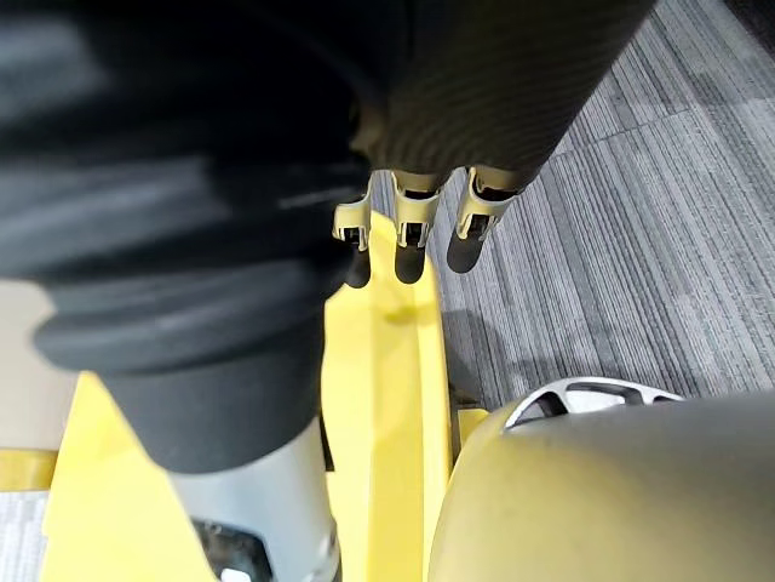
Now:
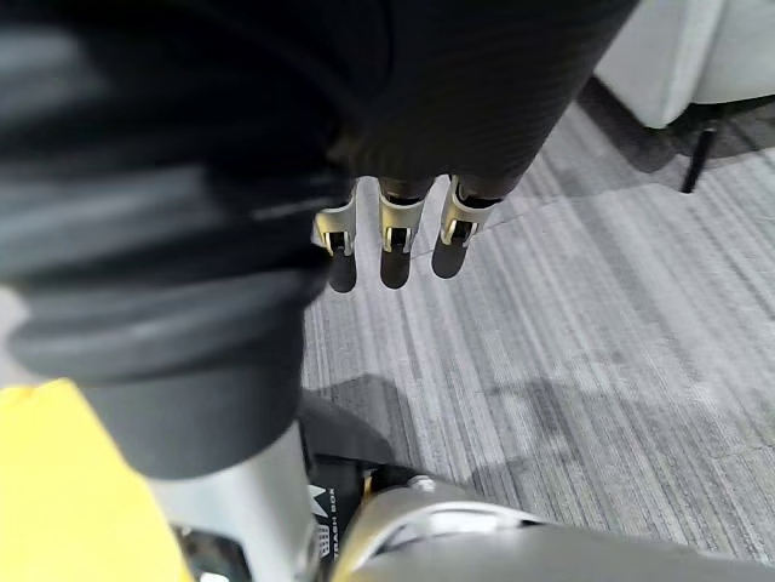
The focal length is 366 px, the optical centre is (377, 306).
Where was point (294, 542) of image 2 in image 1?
on the gripper
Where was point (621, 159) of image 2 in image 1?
[771, 63]
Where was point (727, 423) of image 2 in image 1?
out of view
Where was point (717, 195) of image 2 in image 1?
out of view
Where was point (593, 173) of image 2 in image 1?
[736, 78]
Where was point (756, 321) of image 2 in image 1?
out of view
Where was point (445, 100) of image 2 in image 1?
on the gripper
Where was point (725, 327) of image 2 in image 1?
out of view
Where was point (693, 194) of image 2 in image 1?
out of view
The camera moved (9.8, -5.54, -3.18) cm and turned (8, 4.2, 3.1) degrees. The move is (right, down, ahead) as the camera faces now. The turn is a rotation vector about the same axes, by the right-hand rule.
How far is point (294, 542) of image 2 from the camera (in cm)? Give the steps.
Same point in image 1: it moves with the camera, so can't triangulate
Depth by eye ≈ 7.2 cm
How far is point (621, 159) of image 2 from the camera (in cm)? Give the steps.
Same point in image 1: (771, 63)
Lens distortion: too large to triangulate
Depth by eye ≈ 63.7 cm
